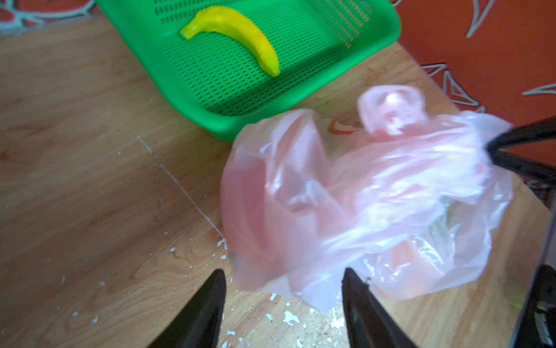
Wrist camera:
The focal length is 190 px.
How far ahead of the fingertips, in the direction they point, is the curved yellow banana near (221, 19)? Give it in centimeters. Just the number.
30.4
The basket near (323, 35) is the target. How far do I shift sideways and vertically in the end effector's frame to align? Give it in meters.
0.087 right / 0.135 up
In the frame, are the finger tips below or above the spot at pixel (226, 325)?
Above.
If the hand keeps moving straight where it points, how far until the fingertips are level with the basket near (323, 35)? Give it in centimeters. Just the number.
40.4
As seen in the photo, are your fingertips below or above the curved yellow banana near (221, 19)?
Below.
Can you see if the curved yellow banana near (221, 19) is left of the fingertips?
Yes.
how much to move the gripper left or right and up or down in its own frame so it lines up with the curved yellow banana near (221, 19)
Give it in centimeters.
9.2 left / 14.5 up
